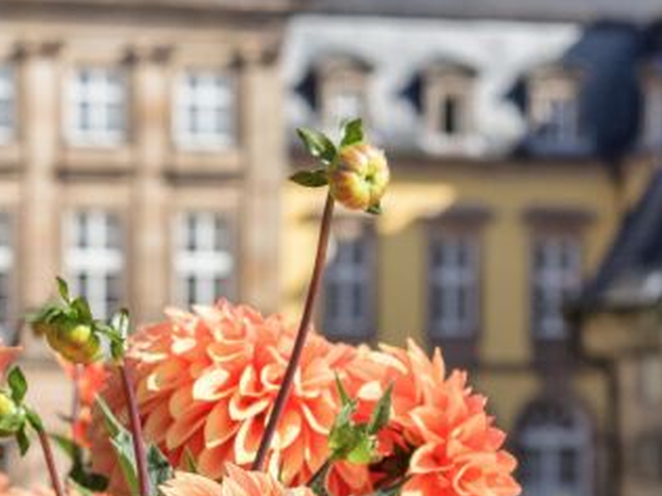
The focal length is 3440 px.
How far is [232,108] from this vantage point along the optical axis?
43921 mm

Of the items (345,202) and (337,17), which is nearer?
(345,202)

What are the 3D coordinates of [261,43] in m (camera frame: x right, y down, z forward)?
(-0.88, -2.59, 43.74)

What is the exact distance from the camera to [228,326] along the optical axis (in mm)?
2922

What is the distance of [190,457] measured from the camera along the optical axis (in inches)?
112

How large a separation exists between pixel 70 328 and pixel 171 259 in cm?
4113

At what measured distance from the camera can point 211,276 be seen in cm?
4393

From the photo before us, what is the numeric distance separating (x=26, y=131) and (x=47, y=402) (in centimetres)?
587

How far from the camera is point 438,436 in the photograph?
114 inches

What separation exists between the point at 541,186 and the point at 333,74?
135 inches

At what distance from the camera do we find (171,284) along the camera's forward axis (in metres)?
43.5

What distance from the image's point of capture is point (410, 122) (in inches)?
1816

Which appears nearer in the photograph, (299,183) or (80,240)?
(299,183)

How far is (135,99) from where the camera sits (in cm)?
4362

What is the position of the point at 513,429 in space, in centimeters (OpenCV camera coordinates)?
(249, 247, 4681)

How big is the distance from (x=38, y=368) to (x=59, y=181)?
5.00m

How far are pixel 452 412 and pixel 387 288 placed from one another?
42.9 meters

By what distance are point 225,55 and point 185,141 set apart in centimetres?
121

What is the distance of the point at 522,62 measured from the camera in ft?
154

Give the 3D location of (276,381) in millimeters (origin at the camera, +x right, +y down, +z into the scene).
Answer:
(-46, 111, 2874)
